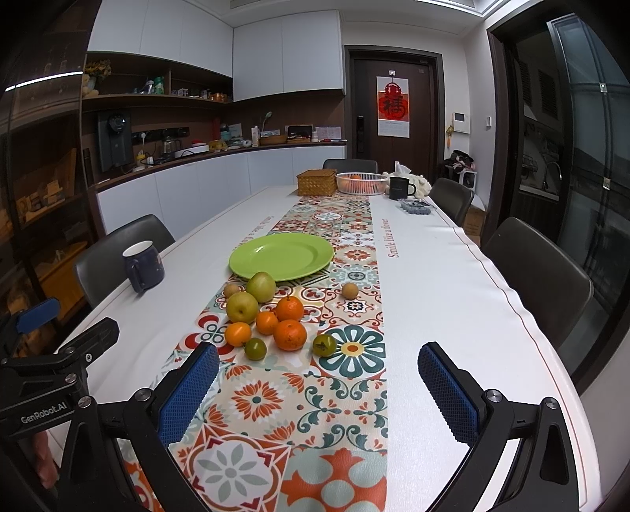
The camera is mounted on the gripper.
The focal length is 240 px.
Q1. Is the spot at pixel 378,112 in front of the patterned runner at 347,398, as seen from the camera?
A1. No.

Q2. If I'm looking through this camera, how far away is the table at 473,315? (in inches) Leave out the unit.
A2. 13.3

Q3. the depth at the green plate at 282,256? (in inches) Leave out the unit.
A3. 20.7

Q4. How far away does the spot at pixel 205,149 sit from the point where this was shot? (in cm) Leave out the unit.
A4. 138.7

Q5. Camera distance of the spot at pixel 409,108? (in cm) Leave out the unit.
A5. 194.7

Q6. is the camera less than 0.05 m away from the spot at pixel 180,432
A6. No.

